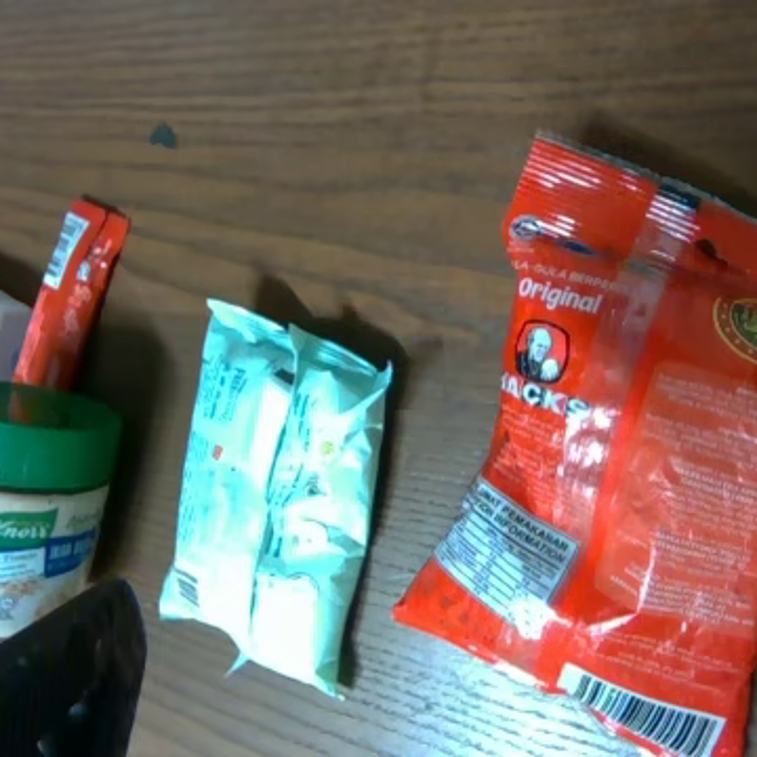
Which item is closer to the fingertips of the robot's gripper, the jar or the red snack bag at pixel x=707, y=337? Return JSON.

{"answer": "red snack bag"}

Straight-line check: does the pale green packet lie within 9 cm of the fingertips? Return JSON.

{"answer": false}

